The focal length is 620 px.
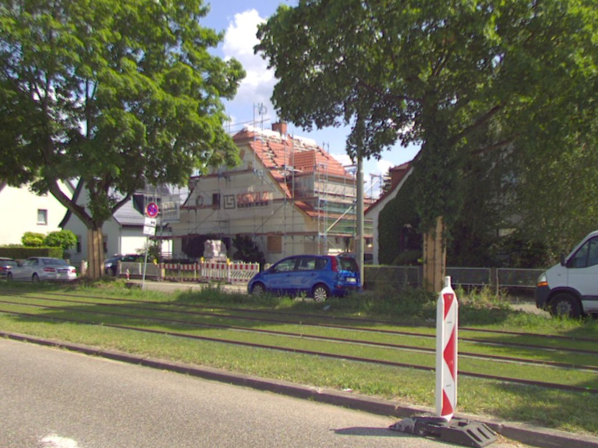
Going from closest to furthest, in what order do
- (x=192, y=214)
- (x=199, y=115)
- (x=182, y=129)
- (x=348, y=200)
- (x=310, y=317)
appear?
(x=310, y=317) → (x=182, y=129) → (x=199, y=115) → (x=348, y=200) → (x=192, y=214)

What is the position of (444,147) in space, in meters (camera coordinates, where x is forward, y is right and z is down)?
(16.70, 3.88, -2.00)

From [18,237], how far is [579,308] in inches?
2325

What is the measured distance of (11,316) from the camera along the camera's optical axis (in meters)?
15.1

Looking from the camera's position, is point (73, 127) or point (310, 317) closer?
point (310, 317)

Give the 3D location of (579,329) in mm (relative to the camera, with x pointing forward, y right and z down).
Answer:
(12229, 5491, 2017)

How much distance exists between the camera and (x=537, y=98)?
16.3m

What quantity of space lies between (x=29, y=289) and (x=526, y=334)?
22127 millimetres

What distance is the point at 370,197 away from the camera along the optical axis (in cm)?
4000

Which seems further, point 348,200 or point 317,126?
point 348,200

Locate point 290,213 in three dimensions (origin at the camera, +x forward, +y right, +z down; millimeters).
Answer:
(38030, -546, -611)

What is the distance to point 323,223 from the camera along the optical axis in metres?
35.9

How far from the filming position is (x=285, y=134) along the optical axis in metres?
37.2

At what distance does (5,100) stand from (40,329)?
606 inches

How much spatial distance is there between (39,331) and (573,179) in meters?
18.9

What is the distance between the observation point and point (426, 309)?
14740 millimetres

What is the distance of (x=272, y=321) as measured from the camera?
45.9 ft

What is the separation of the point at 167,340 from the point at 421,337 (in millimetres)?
4628

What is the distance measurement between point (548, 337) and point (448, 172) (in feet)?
19.6

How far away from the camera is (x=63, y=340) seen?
10.3 meters

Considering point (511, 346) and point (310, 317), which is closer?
point (511, 346)

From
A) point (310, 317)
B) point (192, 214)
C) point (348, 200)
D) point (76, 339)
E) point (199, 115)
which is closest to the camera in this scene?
point (76, 339)

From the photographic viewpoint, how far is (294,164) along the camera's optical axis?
137 feet
